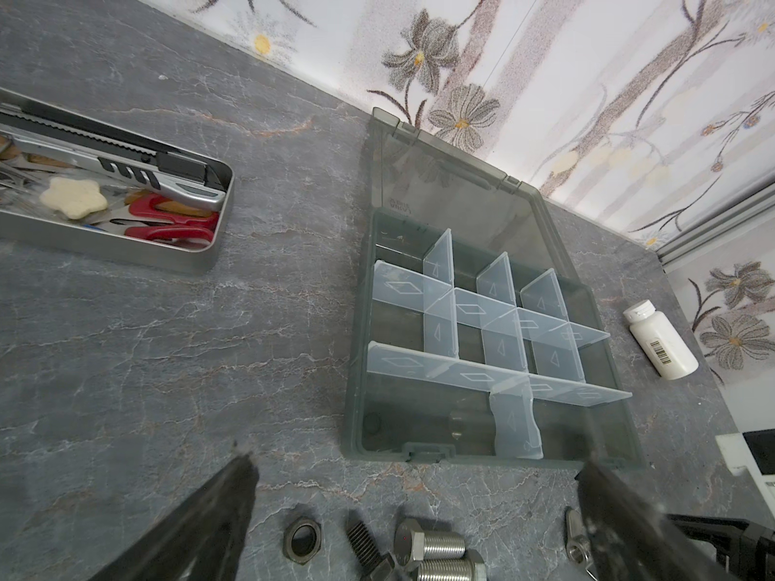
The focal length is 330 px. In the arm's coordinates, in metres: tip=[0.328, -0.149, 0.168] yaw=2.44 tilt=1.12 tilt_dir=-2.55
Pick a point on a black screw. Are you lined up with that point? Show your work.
Black screw: at (366, 545)
Spot straight below the gripper: (294, 494)
Offset right in the picture ≈ 0.047 m
Offset up in the picture ≈ -0.027 m
Picture right, in the arm's axes = (cos(yaw), sin(yaw)) = (cos(2.44), sin(2.44)) = (-0.764, 0.645)
Picture up, in the arm's axes = (-sin(yaw), cos(yaw)) = (-0.645, -0.764)
Move = offset right × picture right + offset up × picture up = 0.047 × (-0.764, 0.645) + (-0.027) × (-0.645, -0.764) = (-0.018, 0.051) m
Target = tip + move = (0.328, -0.149) + (-0.018, 0.051) = (0.310, -0.098) m
Distance to move = √((-0.018)² + 0.051²) = 0.054 m
Lined up (within 0.02 m)? 0.054 ≥ 0.02, so no
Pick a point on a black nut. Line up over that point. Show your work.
Black nut: at (301, 541)
Spot straight below the gripper: (294, 494)
Offset right in the picture ≈ 0.008 m
Offset up in the picture ≈ -0.023 m
Picture right, in the arm's axes = (cos(yaw), sin(yaw)) = (cos(2.44), sin(2.44)) = (-0.764, 0.645)
Picture up, in the arm's axes = (-sin(yaw), cos(yaw)) = (-0.645, -0.764)
Move = offset right × picture right + offset up × picture up = 0.008 × (-0.764, 0.645) + (-0.023) × (-0.645, -0.764) = (0.009, 0.023) m
Target = tip + move = (0.328, -0.149) + (0.009, 0.023) = (0.337, -0.126) m
Distance to move = √(0.009² + 0.023²) = 0.025 m
Lined up to begin with (within 0.02 m)? 0.025 ≥ 0.02, so no
